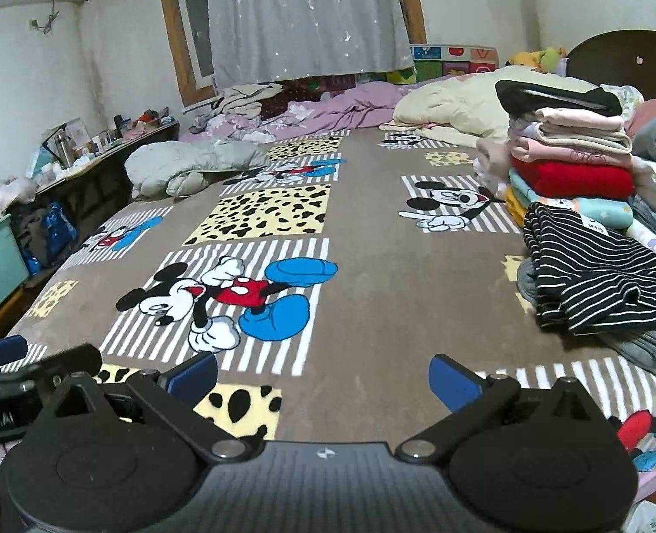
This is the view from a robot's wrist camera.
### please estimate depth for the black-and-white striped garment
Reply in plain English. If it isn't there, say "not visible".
The camera is 27.0 cm from the black-and-white striped garment.

